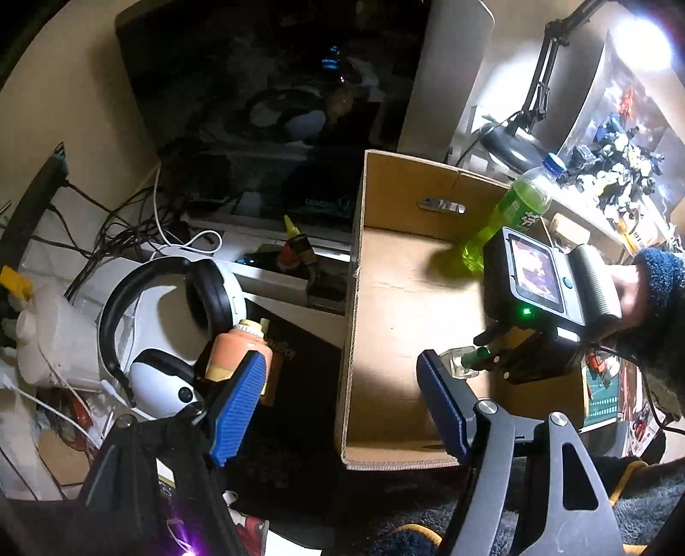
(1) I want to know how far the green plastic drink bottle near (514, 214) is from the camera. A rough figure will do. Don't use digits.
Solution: Thirty centimetres.
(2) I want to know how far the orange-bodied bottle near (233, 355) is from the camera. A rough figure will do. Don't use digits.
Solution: Twenty-four centimetres.
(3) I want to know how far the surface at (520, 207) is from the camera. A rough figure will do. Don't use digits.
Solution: Twenty-eight centimetres.
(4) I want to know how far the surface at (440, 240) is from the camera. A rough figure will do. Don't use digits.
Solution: Forty-five centimetres.
